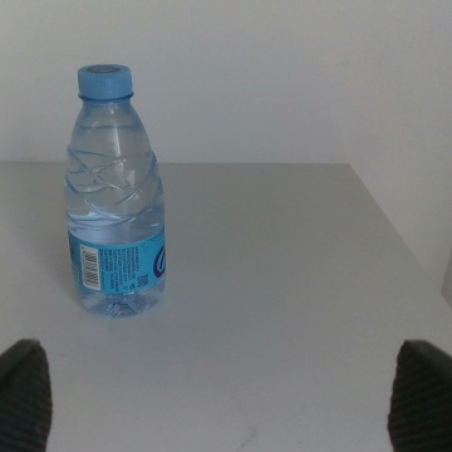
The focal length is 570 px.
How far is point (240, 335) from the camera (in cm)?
39.8
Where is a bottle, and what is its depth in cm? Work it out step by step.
Pixel: (114, 188)
Endpoints: (111, 64), (117, 316)
Size in pixels = √((117 - 111)² + (316 - 64)²) = 252 px
True size ≈ 16.7 cm
Depth = focal length · true size / size in pixels = 570 · 16.7 / 252 = 37.8 cm
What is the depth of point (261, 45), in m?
0.604
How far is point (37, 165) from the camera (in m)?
0.647
